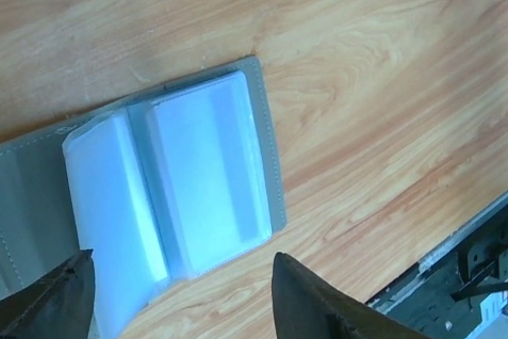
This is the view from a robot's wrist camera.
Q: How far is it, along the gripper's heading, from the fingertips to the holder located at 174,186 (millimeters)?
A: That'd be 68 millimeters.
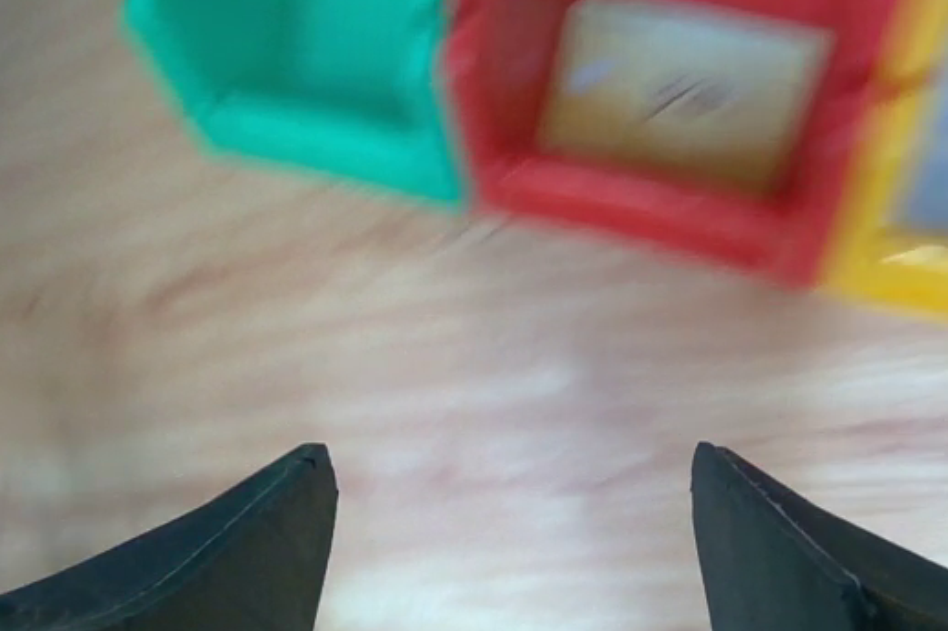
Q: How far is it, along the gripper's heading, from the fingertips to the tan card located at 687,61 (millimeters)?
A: That'd be 177 millimeters.
